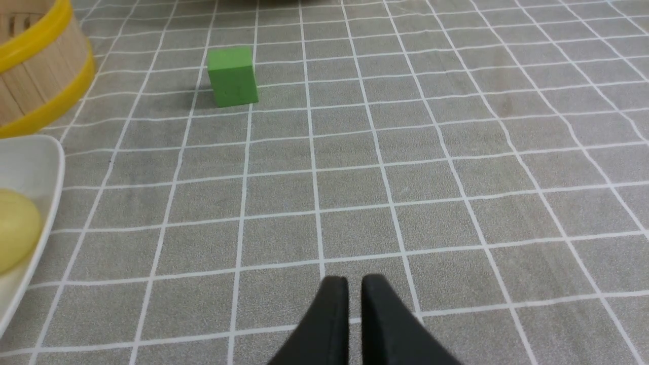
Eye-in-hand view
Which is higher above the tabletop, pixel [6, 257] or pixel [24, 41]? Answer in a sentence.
Pixel [24, 41] is higher.
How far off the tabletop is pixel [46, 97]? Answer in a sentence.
Its height is 2.0 cm.
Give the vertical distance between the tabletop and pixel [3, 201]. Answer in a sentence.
It's 3.8 cm up.
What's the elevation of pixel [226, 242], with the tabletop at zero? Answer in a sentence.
Its height is 0.0 cm.
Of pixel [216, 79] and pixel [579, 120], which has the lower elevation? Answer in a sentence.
Pixel [579, 120] is lower.
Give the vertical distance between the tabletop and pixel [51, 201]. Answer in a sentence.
It's 2.1 cm up.
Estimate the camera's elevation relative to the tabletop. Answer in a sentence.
The camera is at 21.3 cm.
